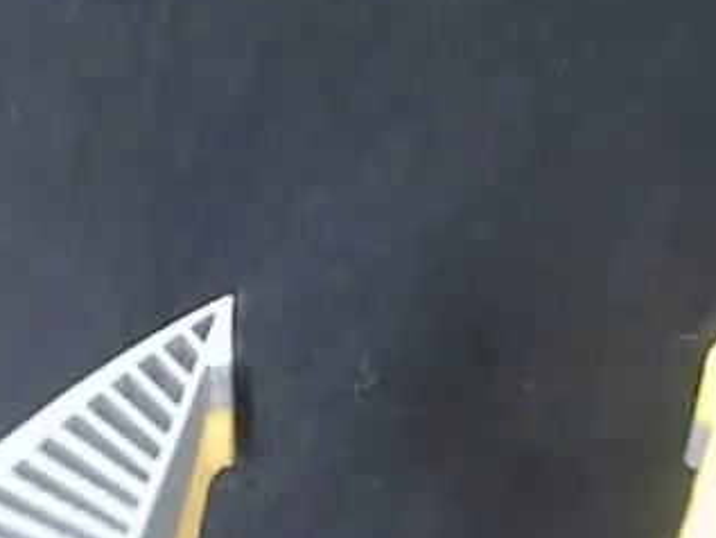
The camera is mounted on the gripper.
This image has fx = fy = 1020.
So how far away from us is the point at (470, 469) in this picture?
A. 10.0 centimetres B. 5.2 centimetres C. 19.5 centimetres
C
What depth would a depth sensor at the camera report for the point at (224, 28)?
A. 19.3 centimetres B. 10.8 centimetres C. 6.1 centimetres D. 3.4 centimetres
A
Camera distance of the point at (308, 387)?
A. 55.7 centimetres B. 19.3 centimetres C. 32.8 centimetres
B
The point at (206, 82) — depth?
A. 53.7 centimetres B. 89.7 centimetres C. 32.2 centimetres D. 19.3 centimetres
D
how far away is the point at (30, 5) from the camera in this shot
A. 10.9 centimetres B. 19.0 centimetres
B
Find the distance between the point at (448, 87) and the point at (206, 82).
A. 9.6 centimetres B. 4.6 centimetres
B
Please give distance of the point at (538, 32) from the point at (224, 28).
A. 6.0 centimetres B. 9.3 centimetres
A
